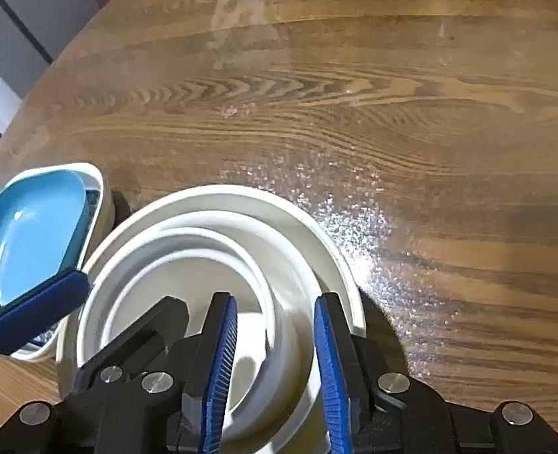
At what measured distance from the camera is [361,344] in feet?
0.326

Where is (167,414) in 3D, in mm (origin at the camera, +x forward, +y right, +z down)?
(74, -22, 38)

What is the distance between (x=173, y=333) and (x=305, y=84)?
20.8 cm

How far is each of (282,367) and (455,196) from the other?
0.137 m

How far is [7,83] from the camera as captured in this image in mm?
1506

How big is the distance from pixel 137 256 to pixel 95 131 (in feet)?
0.744

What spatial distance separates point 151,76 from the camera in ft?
1.159

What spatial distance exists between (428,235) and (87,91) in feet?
1.190

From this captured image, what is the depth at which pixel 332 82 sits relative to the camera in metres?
0.276

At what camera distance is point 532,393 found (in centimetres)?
15.2

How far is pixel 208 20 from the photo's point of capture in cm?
37.2

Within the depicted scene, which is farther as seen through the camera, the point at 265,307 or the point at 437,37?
the point at 437,37

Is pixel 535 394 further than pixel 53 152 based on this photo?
No

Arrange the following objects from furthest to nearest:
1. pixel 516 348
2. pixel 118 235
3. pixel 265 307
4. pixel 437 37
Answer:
pixel 437 37 → pixel 118 235 → pixel 516 348 → pixel 265 307

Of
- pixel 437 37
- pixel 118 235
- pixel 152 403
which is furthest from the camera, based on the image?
pixel 437 37

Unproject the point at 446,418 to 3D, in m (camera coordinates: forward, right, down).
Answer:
(0.070, 0.032, 0.038)

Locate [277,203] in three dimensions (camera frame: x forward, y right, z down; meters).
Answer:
(0.170, 0.000, -0.010)

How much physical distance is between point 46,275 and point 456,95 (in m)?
0.306

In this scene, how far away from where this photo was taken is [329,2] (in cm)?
32.5

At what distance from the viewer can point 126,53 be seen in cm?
39.5

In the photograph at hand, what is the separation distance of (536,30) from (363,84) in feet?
0.492

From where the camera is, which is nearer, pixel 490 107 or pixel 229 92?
pixel 490 107

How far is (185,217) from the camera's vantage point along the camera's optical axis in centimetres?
18.2
